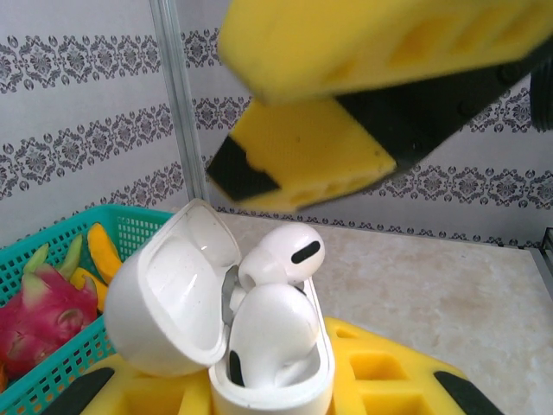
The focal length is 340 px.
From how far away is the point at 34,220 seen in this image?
51.3cm

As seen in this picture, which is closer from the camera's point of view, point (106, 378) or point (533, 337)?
point (106, 378)

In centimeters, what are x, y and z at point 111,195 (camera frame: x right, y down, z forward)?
(-30.1, -2.7, 63.9)

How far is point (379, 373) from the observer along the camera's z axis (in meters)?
0.067

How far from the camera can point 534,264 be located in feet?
1.654

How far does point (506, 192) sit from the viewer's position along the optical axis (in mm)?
589

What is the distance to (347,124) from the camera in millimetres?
117

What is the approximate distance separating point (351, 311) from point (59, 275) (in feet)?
1.232

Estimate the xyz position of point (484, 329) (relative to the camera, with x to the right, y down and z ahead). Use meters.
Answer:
(0.255, 0.143, 0.402)

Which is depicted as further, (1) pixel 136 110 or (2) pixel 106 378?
(1) pixel 136 110

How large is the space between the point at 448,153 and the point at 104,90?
0.622m

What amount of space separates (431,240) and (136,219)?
1.641 ft

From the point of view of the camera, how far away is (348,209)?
2.381 feet

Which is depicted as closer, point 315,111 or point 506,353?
point 315,111

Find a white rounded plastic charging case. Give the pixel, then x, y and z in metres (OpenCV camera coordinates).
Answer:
(259, 402), at (-0.002, 0.029, 0.051)

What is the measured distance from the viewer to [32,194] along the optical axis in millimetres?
507

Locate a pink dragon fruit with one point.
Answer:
(39, 313)

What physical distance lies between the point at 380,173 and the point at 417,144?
2.0cm

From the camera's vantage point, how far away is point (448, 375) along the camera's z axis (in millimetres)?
59
